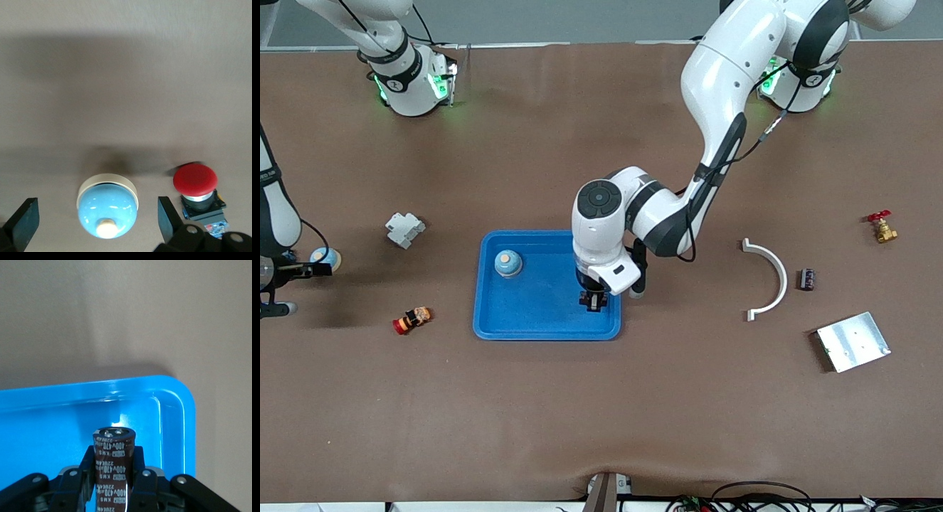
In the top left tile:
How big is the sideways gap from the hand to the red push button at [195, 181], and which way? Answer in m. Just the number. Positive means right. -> 0.086
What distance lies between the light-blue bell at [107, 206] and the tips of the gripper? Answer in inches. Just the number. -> 1.0
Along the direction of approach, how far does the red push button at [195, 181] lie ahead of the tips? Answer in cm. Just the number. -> 1.5
